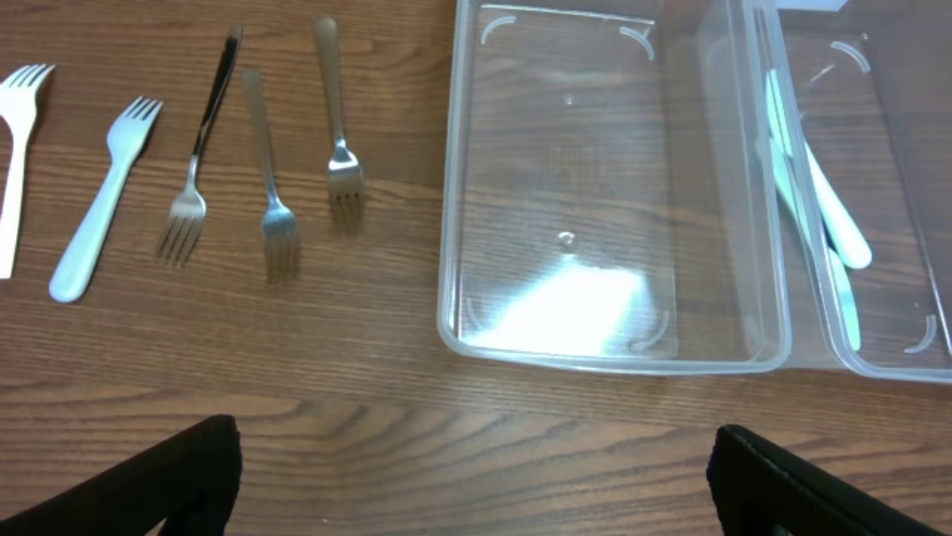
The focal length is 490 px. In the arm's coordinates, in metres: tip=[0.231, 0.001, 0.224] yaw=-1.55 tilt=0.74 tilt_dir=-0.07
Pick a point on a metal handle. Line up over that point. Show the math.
Metal handle: at (325, 27)
Going straight down, the gripper lands at: (445, 416)
Gap right in the picture ~ -0.106 m
Gap up in the picture ~ 0.301 m
Picture right, in the arm's axes = (cos(yaw), sin(yaw)) = (cos(-1.55), sin(-1.55)) = (0.021, -1.000)
Picture up, in the arm's axes = (-sin(yaw), cos(yaw)) = (1.000, 0.021)
Move = gap right * picture right + gap up * picture up = -0.106 * (0.021, -1.000) + 0.301 * (1.000, 0.021) = (0.299, 0.112) m
Target = tip + move = (0.231, 0.001) + (0.299, 0.112) = (0.530, 0.113) m
Distance to move = sqrt(0.299**2 + 0.112**2) = 0.319 m
Lined up to begin with (within 0.02 m)? 0.319 >= 0.02, so no
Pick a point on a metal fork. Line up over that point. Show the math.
Metal fork: at (278, 224)
Going straight down, the gripper lands at: (445, 416)
Gap right in the picture ~ -0.122 m
Gap up in the picture ~ 0.130 m
Picture right, in the arm's axes = (cos(yaw), sin(yaw)) = (cos(-1.55), sin(-1.55)) = (0.021, -1.000)
Picture up, in the arm's axes = (-sin(yaw), cos(yaw)) = (1.000, 0.021)
Move = gap right * picture right + gap up * picture up = -0.122 * (0.021, -1.000) + 0.130 * (1.000, 0.021) = (0.127, 0.125) m
Target = tip + move = (0.231, 0.001) + (0.127, 0.125) = (0.358, 0.126) m
Distance to move = sqrt(0.127**2 + 0.125**2) = 0.178 m
Lined up to begin with (within 0.02 m)? 0.178 >= 0.02, so no
